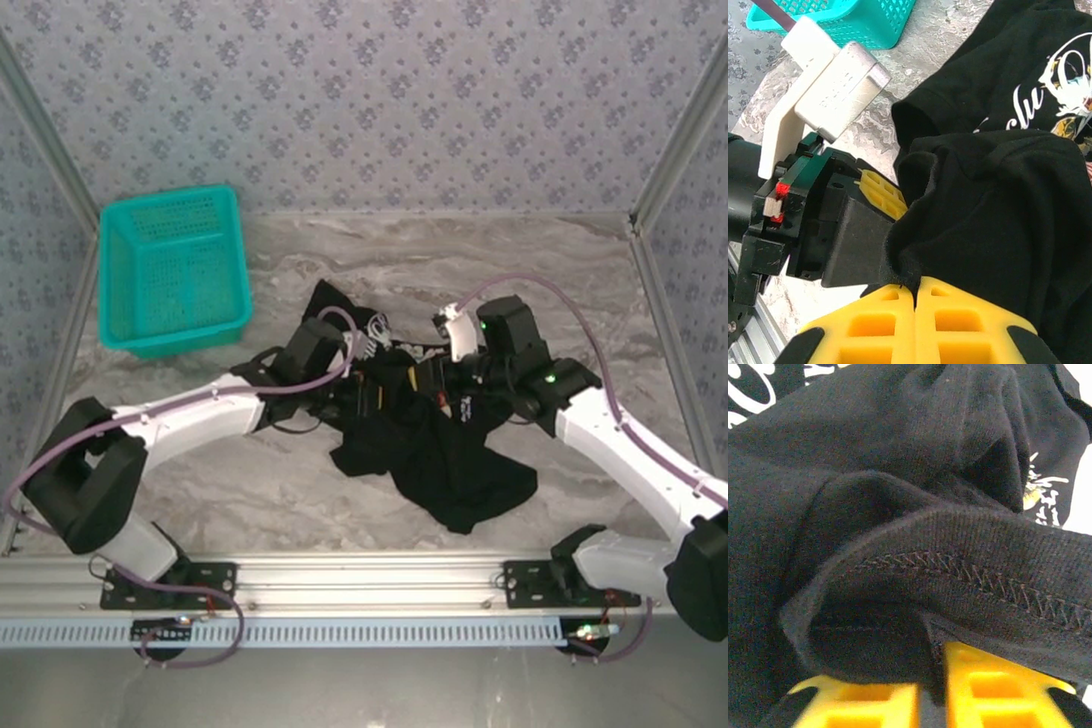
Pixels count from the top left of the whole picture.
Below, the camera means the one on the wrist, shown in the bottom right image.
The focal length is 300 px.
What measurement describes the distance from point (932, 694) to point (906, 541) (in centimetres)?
4.0

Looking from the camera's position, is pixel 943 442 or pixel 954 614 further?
pixel 943 442

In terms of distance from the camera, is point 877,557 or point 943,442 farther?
point 943,442

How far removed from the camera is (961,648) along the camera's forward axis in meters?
0.083

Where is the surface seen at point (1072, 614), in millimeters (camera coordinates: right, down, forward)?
(40, 17, 71)

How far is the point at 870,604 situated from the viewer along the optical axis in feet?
0.270

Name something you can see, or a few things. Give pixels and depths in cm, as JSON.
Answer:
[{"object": "zigzag-stitched hem", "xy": [1023, 592], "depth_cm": 7.4}]

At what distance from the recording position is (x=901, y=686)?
0.212 feet

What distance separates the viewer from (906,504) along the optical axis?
88 mm

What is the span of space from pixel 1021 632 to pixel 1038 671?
0.012 m

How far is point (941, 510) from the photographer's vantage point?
0.072 metres

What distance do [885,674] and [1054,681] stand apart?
0.127 ft

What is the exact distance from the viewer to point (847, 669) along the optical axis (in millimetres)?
70

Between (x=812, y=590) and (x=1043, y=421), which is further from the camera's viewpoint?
(x=1043, y=421)

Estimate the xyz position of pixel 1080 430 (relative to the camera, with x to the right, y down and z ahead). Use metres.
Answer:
(0.145, -0.098, 0.242)

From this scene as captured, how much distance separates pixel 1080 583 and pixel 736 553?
3.39 inches

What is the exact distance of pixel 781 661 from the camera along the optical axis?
89mm

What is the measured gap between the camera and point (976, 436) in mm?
116
